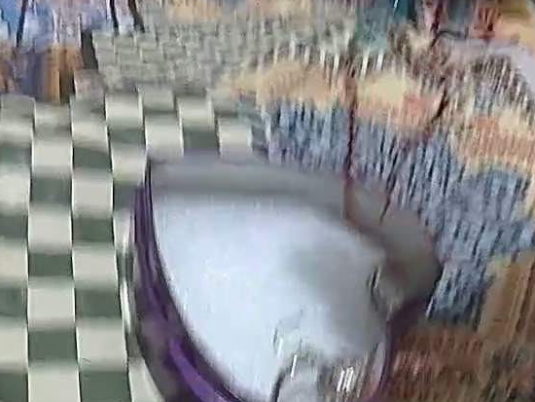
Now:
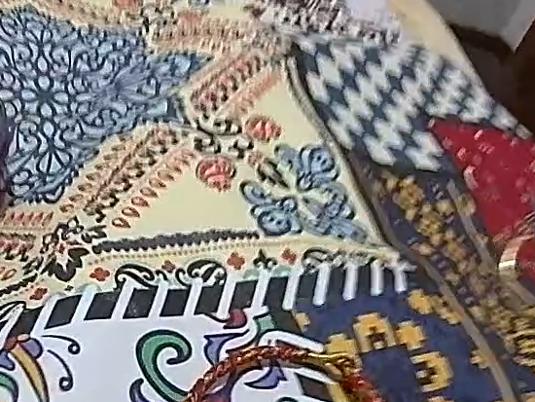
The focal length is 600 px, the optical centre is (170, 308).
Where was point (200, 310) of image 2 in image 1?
out of view
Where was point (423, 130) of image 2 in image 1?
out of view
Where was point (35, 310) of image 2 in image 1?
out of view
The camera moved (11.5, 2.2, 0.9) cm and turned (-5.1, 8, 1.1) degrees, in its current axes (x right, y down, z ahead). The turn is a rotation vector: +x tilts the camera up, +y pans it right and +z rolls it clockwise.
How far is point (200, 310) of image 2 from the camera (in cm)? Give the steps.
Same point in image 1: out of view, so can't triangulate
Estimated depth ≈ 16.2 cm
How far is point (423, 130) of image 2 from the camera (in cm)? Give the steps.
Same point in image 1: out of view, so can't triangulate
Estimated depth ≈ 28.8 cm
